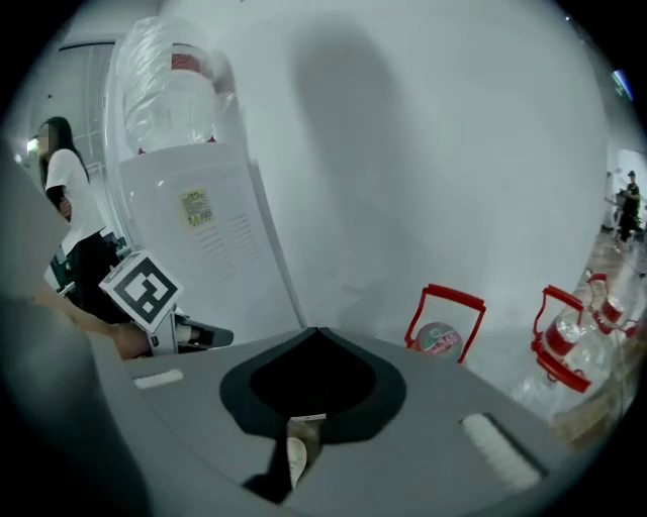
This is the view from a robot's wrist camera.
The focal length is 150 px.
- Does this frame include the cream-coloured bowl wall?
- No.
- The dispenser — depth? No need to be exact.
- Roughly 0.28 m.
- Could you estimate how far point [296, 175] is from the camera? No need to be exact.
- Roughly 0.32 m.
